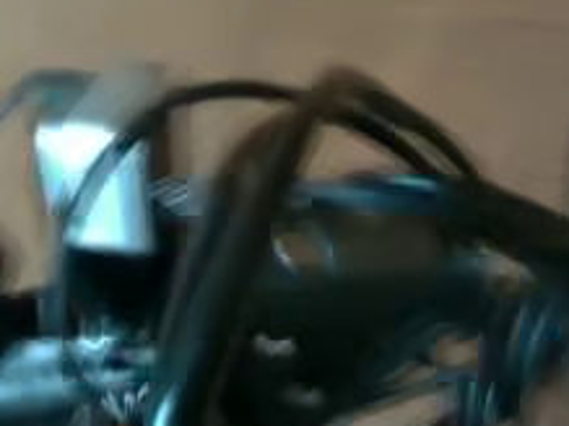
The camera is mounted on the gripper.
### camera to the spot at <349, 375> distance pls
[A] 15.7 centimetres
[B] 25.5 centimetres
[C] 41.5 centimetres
[B] 25.5 centimetres

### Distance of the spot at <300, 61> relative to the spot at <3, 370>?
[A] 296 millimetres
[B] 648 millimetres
[B] 648 millimetres

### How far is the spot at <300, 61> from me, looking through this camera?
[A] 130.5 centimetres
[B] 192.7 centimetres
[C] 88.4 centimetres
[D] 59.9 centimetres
[C] 88.4 centimetres

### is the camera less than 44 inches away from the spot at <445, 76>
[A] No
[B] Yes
[B] Yes

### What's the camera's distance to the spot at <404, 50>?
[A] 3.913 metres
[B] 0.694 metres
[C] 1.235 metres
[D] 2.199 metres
[B] 0.694 metres

